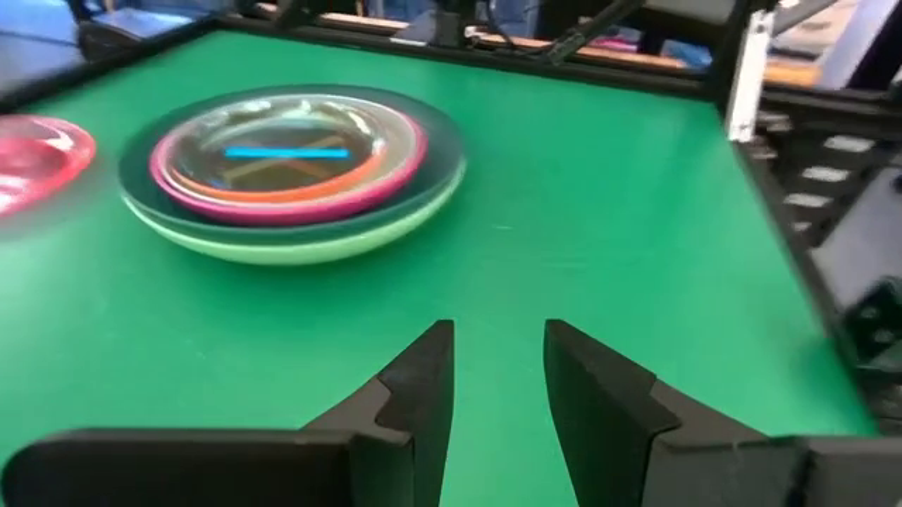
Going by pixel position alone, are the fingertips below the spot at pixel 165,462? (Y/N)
N
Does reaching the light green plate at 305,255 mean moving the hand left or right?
left
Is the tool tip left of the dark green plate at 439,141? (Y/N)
N
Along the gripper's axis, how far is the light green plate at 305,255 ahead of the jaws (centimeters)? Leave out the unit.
15.7
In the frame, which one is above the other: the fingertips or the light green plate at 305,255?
the light green plate at 305,255
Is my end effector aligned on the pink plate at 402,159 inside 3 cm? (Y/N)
N
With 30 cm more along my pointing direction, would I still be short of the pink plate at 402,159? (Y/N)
N
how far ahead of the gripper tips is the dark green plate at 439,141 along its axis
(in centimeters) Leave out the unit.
27.8
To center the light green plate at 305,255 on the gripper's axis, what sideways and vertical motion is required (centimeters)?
10.0 to the left, 3.5 down
